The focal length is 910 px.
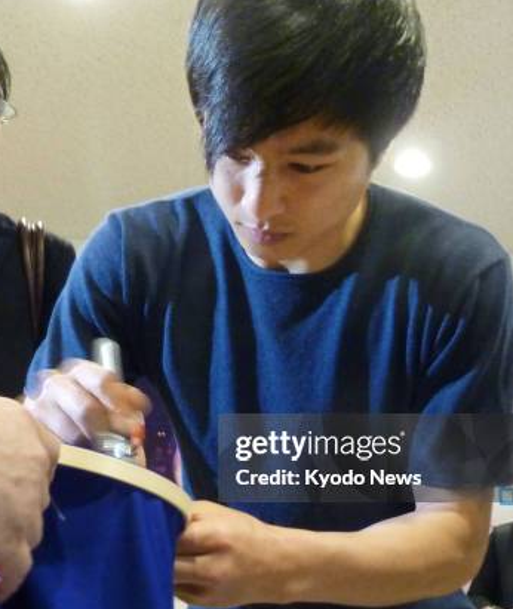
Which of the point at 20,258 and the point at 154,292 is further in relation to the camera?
the point at 20,258

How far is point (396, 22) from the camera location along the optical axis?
664 mm

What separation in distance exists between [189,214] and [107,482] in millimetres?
358

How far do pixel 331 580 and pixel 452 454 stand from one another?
0.15 metres

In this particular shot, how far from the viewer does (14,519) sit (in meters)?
0.35

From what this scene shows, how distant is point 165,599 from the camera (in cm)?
44

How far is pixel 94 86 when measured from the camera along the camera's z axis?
1.97m

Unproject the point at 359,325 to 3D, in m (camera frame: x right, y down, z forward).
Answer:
(0.08, 0.02, 0.72)

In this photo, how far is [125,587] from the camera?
16.8 inches

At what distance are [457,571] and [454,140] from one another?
5.40 ft

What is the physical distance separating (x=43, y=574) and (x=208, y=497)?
1.09ft

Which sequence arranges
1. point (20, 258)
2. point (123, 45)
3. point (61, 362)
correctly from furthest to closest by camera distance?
1. point (123, 45)
2. point (20, 258)
3. point (61, 362)

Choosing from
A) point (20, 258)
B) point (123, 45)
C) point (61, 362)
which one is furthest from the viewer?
point (123, 45)

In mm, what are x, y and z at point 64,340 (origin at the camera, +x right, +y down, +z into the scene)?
(-155, 29, 724)

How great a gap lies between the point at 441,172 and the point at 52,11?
1.02 metres

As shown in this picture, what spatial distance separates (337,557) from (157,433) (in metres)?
0.19

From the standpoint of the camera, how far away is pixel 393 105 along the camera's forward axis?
2.22 ft

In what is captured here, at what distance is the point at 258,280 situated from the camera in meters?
0.72

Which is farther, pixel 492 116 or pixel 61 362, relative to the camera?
pixel 492 116

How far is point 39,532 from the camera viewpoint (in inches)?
14.5

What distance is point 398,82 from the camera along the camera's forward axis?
67 centimetres

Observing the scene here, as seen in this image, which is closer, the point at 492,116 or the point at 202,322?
the point at 202,322

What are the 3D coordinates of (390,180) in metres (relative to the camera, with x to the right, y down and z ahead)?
(0.32, -0.30, 2.22)
